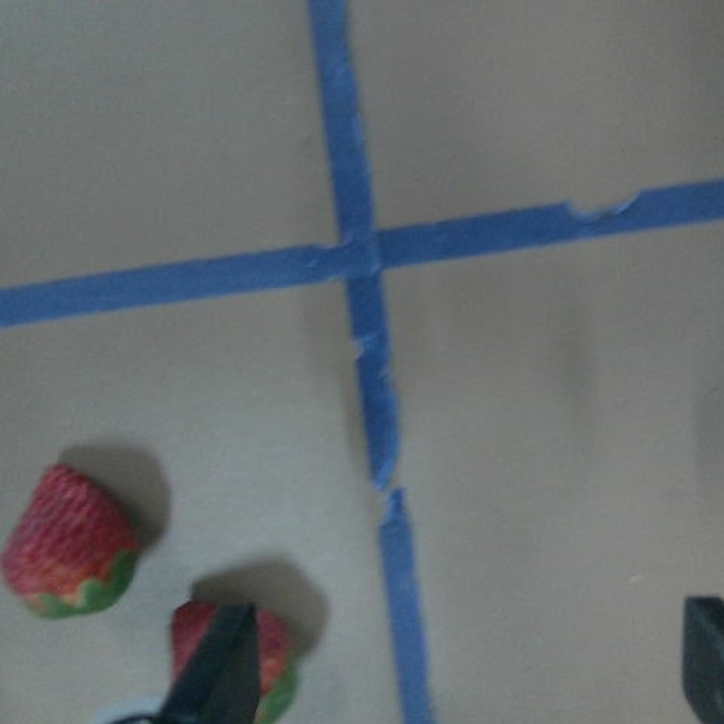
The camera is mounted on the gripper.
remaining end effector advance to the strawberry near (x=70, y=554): 10 mm
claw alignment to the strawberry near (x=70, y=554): left: 96 mm / up: 10 mm
